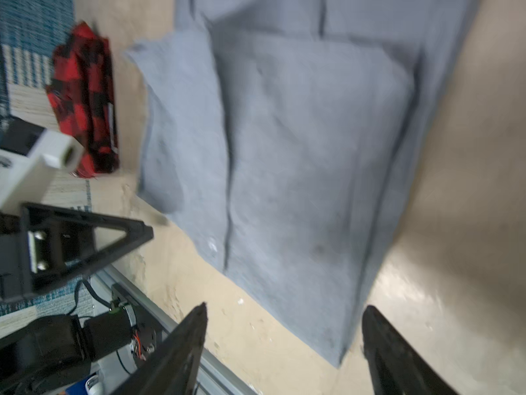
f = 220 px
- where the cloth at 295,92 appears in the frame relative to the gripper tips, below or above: Above
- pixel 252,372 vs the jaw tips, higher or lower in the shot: Lower
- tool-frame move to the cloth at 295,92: Right by 0.8 cm, then up by 8.0 cm, then forward by 7.3 cm
